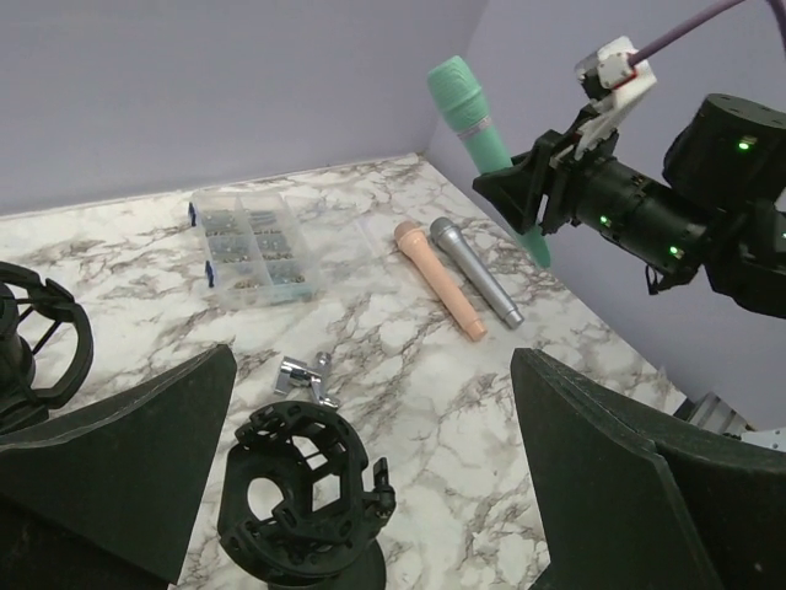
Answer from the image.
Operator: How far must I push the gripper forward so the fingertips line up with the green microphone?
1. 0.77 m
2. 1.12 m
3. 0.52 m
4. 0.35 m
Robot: 4
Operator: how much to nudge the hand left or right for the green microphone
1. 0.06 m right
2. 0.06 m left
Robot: 1
